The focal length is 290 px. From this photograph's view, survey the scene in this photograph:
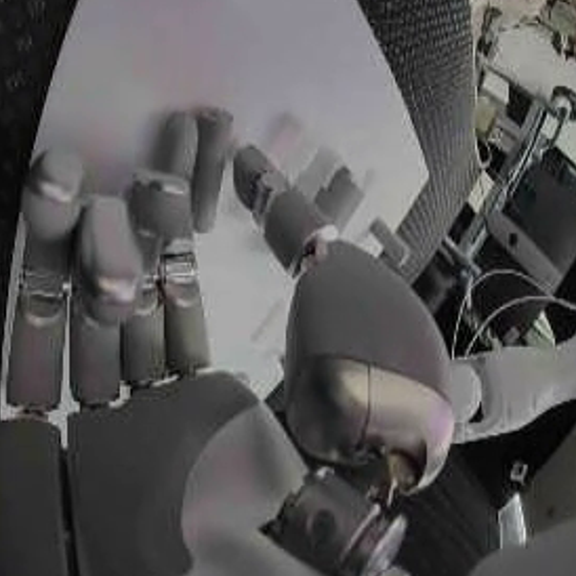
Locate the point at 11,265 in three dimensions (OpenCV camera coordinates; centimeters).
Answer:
(-12.8, -0.1, 9.0)

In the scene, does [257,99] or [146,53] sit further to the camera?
[257,99]

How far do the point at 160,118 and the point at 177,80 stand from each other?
1.5 centimetres

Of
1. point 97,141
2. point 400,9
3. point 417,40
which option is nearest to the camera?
point 97,141

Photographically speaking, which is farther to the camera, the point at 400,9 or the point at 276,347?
the point at 276,347

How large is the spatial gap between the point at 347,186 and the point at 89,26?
0.15 m

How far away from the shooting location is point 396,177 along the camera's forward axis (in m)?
0.28

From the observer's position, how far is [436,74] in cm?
23.3

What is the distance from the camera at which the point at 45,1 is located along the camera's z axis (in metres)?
0.05

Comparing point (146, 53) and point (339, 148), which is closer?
point (146, 53)

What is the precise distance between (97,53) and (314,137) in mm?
114

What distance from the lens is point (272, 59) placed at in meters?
0.12

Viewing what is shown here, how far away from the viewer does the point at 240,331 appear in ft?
0.85

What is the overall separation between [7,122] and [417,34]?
0.875ft

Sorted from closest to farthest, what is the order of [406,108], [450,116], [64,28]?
1. [64,28]
2. [406,108]
3. [450,116]

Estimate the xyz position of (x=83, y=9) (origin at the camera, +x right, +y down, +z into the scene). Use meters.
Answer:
(-0.063, -0.071, 0.054)

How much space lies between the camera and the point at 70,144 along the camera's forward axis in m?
0.08

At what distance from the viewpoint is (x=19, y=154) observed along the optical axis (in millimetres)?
70

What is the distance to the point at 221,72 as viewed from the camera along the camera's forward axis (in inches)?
4.08

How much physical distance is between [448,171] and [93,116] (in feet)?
1.60

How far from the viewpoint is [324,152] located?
0.528 ft

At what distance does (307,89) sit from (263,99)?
0.03 metres

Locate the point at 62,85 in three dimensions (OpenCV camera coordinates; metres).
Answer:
(-0.076, -0.055, 0.064)
